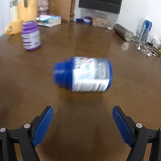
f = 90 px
1. What's the depth to the blue bottle at column 84, row 75 (cm)?
14.5 centimeters
2. Is the camera more than 33 centimeters away from the purple bottle at column 31, row 37? (yes/no)
No
3. Estimate how far from the lens the brown table at column 122, row 72 is. Report lengths in cm.
24.2 centimeters
4. distance camera the steel flask at column 124, row 32
Report lengths in cm.
40.7 centimeters
